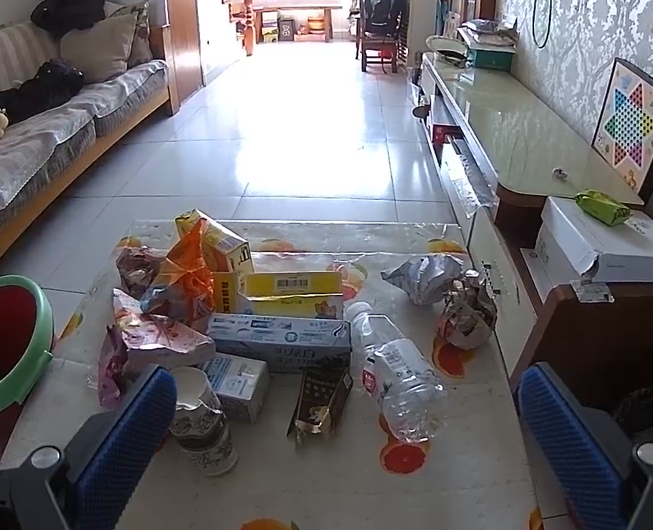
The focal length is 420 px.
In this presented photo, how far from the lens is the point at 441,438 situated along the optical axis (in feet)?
1.19

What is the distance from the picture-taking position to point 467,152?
50.77 inches

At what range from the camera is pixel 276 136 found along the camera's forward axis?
2090mm

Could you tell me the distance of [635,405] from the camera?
0.56 meters

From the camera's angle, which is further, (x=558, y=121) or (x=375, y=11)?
(x=375, y=11)

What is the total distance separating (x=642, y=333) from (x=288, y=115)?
7.100ft

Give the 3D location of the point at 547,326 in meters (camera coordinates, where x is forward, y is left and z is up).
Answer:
(0.648, -0.381, -0.110)

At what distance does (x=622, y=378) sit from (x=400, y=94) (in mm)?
2467

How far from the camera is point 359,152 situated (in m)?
1.93

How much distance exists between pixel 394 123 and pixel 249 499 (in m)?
2.22

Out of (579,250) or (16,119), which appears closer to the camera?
(579,250)

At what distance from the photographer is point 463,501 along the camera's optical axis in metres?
0.31

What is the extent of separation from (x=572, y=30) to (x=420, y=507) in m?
1.51

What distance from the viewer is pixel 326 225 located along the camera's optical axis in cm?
64.4

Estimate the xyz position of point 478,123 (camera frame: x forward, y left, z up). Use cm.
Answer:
(114.1, -45.2, 42.2)

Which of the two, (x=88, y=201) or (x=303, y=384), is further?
(x=88, y=201)

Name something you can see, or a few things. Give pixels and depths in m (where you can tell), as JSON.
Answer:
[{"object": "orange bag", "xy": [188, 268], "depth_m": 0.432}, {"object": "brown sachet", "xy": [321, 403], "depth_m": 0.383}, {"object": "white box", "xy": [610, 237], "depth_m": 0.666}, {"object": "blue-white carton", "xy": [280, 342], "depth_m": 0.403}, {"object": "clear plastic bottle", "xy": [403, 376]}]

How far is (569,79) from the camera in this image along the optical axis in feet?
3.88
